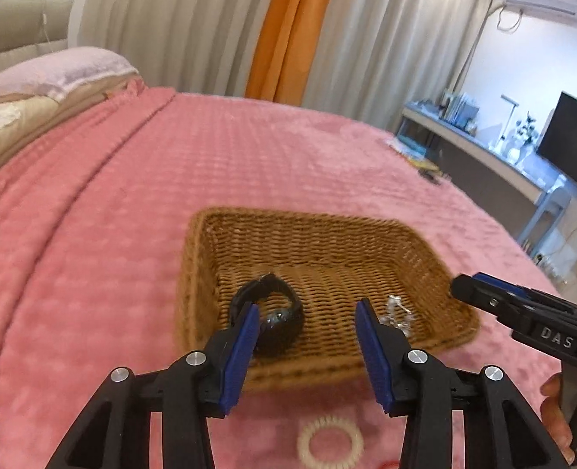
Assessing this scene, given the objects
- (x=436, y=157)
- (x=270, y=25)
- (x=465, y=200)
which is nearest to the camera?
(x=465, y=200)

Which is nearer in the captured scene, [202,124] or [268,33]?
[202,124]

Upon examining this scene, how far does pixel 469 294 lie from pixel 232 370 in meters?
0.165

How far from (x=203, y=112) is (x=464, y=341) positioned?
94.8 cm

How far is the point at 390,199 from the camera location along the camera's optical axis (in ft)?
1.852

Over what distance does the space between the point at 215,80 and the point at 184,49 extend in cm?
33.5

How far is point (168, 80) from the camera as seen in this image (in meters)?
1.477

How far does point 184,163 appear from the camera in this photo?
0.480 meters

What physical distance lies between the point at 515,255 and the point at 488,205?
1.231 meters

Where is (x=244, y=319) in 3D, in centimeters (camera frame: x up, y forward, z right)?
(-3.5, 10.5, -1.9)

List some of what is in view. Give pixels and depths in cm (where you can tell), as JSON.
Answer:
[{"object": "pink bedspread", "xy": [92, 236], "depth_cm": 27.4}, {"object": "wicker basket", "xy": [308, 240], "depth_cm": 31.3}, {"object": "black watch", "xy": [271, 316], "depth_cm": 19.4}, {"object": "cream coil hair tie", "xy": [330, 444]}]

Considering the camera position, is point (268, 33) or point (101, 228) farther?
point (268, 33)

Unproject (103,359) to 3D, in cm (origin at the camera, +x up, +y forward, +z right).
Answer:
(-10.5, 17.0, -16.3)

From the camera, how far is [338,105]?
6.085 ft

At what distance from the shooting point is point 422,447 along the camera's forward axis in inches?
1.57

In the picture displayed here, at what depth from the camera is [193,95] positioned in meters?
1.069

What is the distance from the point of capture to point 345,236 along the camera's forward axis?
1.065 ft

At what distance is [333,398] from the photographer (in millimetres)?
197
